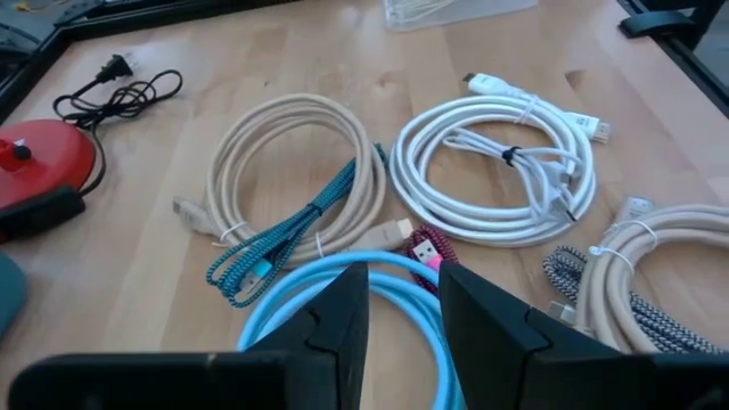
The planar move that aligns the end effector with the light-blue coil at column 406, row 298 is 1 cm right and 7 cm down.
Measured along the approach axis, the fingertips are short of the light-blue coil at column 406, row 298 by 9 cm.
